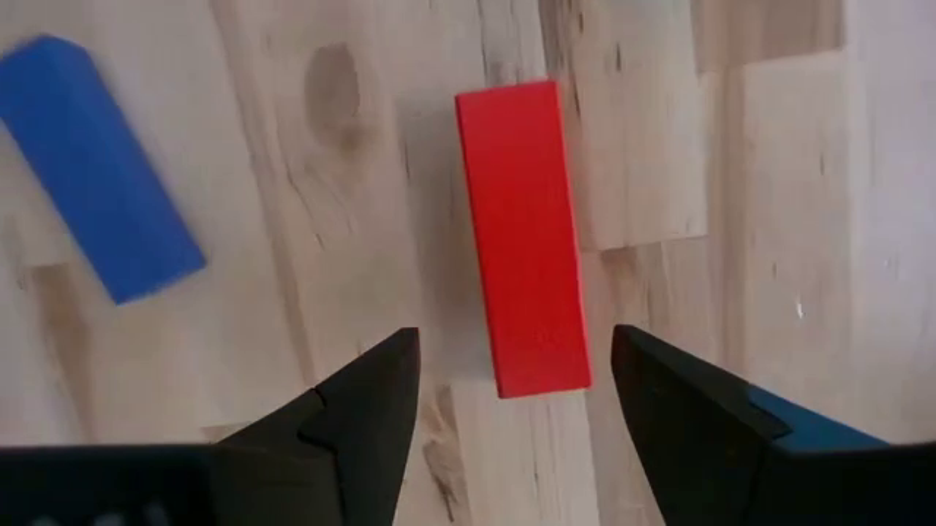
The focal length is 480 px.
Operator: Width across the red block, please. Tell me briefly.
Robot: Best guess: 0.027 m.
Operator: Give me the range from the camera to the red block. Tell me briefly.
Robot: Roughly 0.125 m from the viewpoint.
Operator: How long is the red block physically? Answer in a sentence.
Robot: I'd put the red block at 0.087 m.
